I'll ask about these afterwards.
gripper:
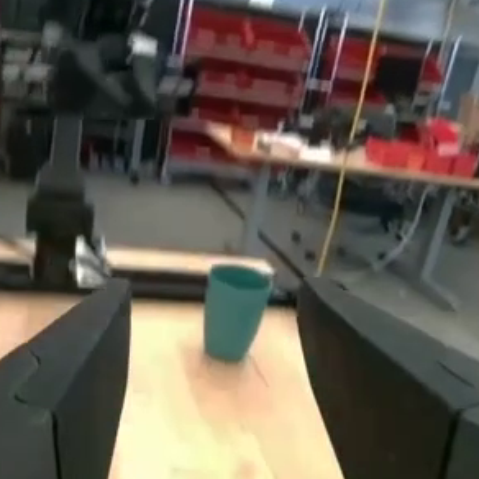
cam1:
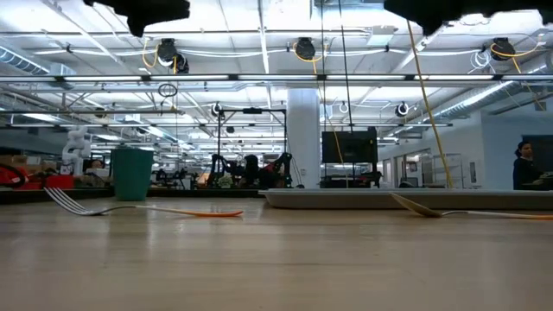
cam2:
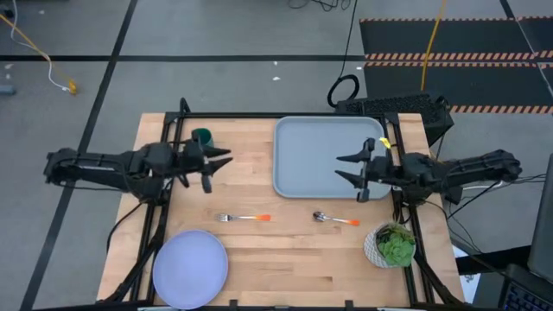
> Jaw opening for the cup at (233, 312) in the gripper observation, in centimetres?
6.7
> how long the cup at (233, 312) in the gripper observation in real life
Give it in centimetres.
11.7
